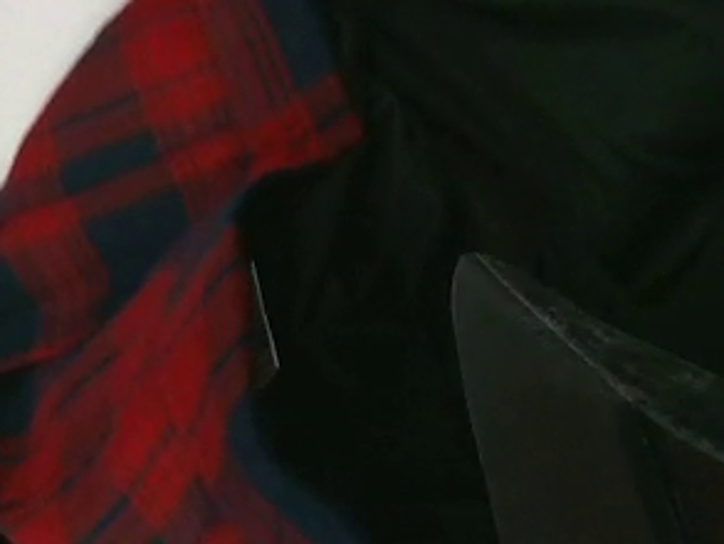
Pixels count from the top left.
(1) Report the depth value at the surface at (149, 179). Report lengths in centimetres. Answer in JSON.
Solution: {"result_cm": 32.3}
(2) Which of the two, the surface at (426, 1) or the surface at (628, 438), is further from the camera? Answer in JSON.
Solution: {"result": "surface at (426, 1)"}
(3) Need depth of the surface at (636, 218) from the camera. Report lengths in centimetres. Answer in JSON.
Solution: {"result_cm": 27.3}
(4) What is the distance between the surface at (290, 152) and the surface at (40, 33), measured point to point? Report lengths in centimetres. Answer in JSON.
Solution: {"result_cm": 11.9}
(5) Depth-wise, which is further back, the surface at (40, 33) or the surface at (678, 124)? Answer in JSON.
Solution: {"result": "surface at (40, 33)"}
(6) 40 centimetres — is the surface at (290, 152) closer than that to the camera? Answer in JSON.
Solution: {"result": true}
